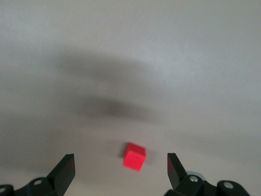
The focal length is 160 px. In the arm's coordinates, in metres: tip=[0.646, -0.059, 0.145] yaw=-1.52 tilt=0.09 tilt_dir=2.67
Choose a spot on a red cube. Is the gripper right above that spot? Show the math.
Red cube: at (134, 156)
Going straight down, the gripper lands at: (128, 115)
Gap right in the picture ~ 0.013 m
Gap up in the picture ~ -0.069 m
Picture right, in the arm's axes = (cos(yaw), sin(yaw)) = (cos(-1.52), sin(-1.52)) = (0.051, -0.999)
Picture up, in the arm's axes = (-sin(yaw), cos(yaw)) = (0.999, 0.051)
Move = gap right * picture right + gap up * picture up = 0.013 * (0.051, -0.999) + (-0.069) * (0.999, 0.051) = (-0.068, -0.017) m
Target = tip + move = (0.646, -0.059) + (-0.068, -0.017) = (0.578, -0.076) m
Length of the move = sqrt((-0.068)**2 + (-0.017)**2) = 0.070 m
Lined up (within 0.02 m)? 0.070 >= 0.02, so no
